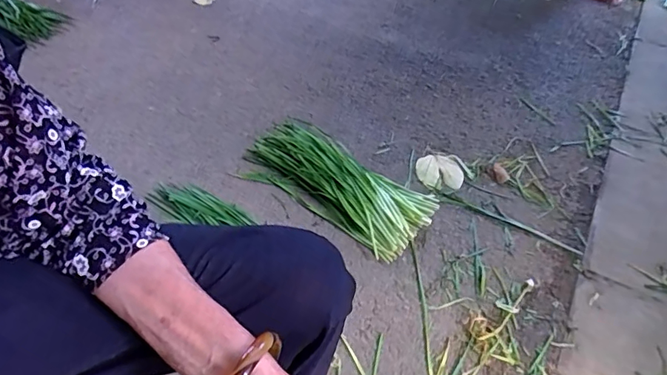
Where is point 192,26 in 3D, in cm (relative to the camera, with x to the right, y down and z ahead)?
(-45.6, -52.0, 154.1)

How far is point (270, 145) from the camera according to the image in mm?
1079

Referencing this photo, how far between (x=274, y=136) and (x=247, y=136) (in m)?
0.07

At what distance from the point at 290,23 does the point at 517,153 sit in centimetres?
87.4

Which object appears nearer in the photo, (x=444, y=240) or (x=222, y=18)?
(x=444, y=240)

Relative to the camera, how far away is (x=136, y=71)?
1355 mm

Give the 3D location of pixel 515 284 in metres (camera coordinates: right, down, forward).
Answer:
(0.326, 0.174, 0.857)

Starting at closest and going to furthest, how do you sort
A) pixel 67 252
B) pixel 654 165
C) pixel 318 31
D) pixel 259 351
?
pixel 259 351 → pixel 67 252 → pixel 654 165 → pixel 318 31

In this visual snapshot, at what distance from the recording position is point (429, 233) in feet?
3.04

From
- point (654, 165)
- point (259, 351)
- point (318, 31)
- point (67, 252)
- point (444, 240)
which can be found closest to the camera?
point (259, 351)

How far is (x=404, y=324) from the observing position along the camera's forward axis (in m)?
0.80

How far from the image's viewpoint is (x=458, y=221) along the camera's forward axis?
950mm

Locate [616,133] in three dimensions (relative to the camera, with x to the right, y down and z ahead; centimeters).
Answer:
(67.8, -13.0, 114.0)

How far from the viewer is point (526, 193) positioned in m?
1.01

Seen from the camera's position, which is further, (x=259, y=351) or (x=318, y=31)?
(x=318, y=31)

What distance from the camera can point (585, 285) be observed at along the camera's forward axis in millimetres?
860

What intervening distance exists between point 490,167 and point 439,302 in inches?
14.59

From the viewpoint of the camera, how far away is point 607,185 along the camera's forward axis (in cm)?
103.4

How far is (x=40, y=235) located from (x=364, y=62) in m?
1.15

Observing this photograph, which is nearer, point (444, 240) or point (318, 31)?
point (444, 240)

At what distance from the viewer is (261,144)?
3.587 ft

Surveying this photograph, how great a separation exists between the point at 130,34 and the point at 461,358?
136.8cm

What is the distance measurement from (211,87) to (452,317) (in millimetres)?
870
